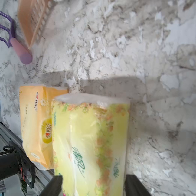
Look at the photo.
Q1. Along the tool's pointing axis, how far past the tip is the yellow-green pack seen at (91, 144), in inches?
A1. The yellow-green pack seen at (91, 144) is 1.1 in ahead.

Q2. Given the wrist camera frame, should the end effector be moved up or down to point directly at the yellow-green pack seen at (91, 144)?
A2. I'd say up.

